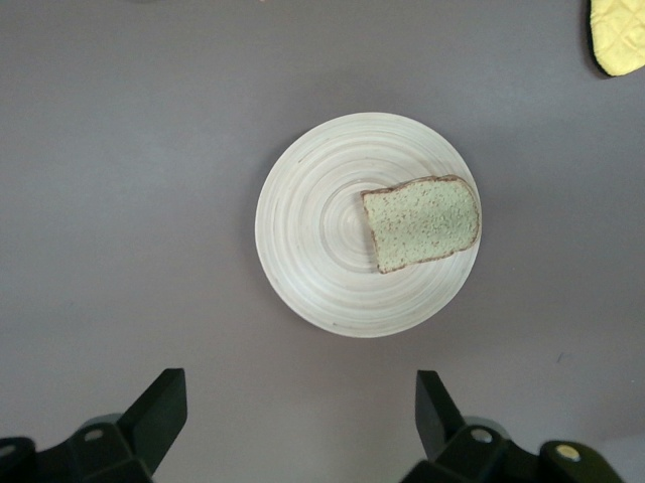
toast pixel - <421, 222>
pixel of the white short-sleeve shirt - White short-sleeve shirt not visible
